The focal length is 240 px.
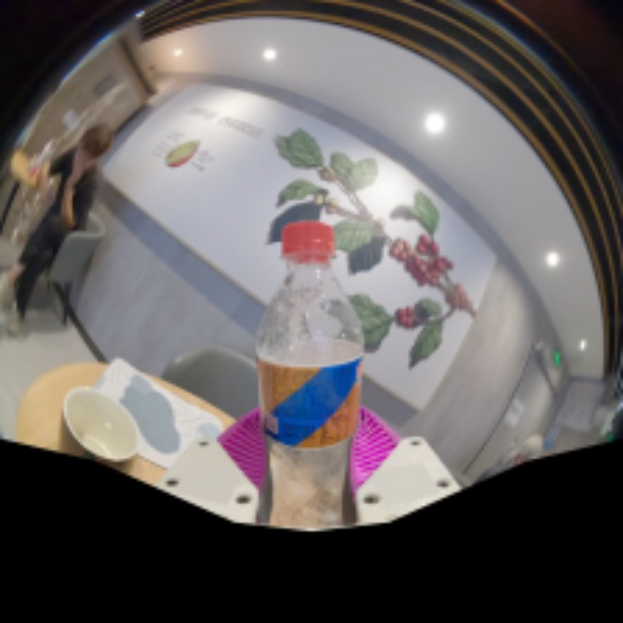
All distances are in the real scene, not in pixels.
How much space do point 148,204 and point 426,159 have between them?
1.881 metres

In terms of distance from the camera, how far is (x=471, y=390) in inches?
52.30

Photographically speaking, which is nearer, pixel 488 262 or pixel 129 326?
pixel 129 326

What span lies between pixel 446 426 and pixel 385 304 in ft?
3.143

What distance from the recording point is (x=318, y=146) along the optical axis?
1268 millimetres

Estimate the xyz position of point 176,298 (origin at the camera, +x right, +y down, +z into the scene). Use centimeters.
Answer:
(-75.7, -6.5, 121.4)

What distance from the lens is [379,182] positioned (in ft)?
4.210

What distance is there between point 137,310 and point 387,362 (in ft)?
4.875

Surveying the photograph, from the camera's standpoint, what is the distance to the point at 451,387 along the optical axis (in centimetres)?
131.2

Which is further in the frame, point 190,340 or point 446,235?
point 446,235

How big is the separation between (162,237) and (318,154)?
3.517 feet

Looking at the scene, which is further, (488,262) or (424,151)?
(488,262)

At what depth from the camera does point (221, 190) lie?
121.5cm

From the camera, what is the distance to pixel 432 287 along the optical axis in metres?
1.279

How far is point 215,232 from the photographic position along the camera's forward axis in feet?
3.951

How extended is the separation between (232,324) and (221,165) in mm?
970

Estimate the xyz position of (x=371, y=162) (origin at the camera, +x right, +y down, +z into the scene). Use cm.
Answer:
(37.2, -92.6, 128.8)

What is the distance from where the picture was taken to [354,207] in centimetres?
126.2

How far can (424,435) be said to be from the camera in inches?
50.61

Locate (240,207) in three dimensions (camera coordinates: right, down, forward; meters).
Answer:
(-0.393, -0.571, 1.218)

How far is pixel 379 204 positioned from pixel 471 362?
1170 millimetres
